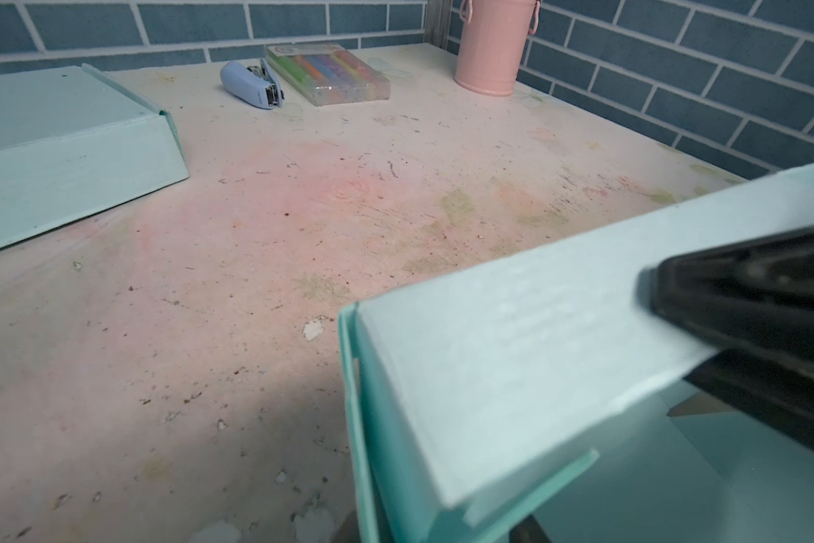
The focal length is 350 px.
in-plane offset from the tool axis to the finished light blue box located at (62, 146) ... 0.214 meters left, then 0.081 meters up
fingers to the finished light blue box located at (62, 146) forward along the approach axis ... 0.166 meters
L/R of the small blue stapler w.r.t. gripper ... Left
